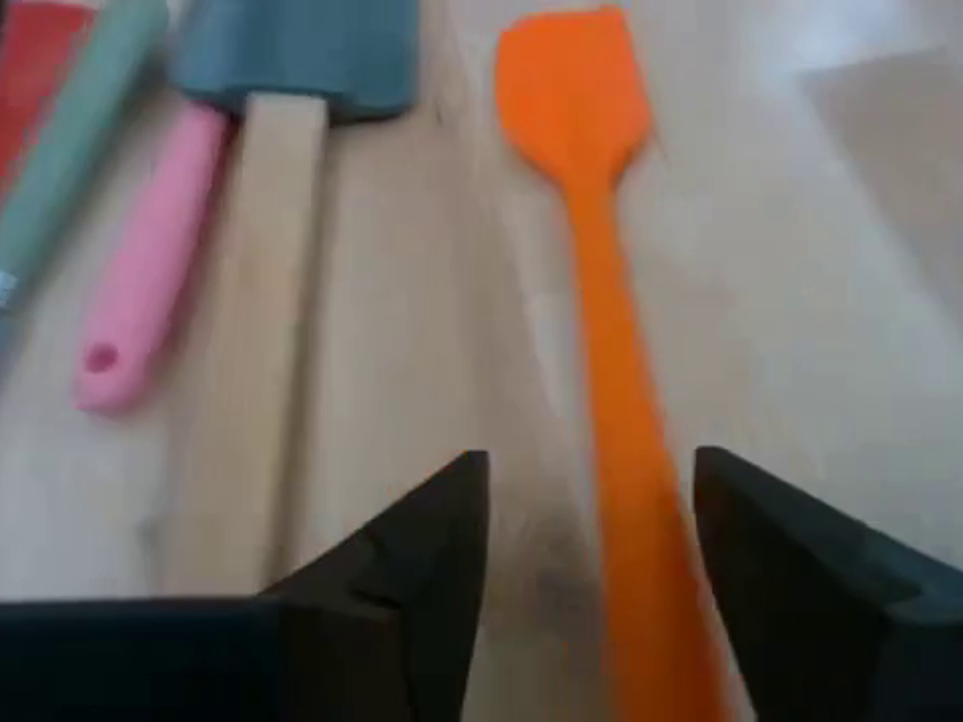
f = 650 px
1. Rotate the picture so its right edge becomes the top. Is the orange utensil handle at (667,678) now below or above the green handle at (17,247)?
above
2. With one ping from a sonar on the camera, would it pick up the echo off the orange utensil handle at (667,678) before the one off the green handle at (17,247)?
yes
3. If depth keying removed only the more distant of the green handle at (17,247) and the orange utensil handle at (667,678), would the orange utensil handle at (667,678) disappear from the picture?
no
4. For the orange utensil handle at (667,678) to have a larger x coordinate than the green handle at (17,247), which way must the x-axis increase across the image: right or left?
right
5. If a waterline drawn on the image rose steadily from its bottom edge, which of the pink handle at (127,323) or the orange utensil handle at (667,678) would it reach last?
the pink handle
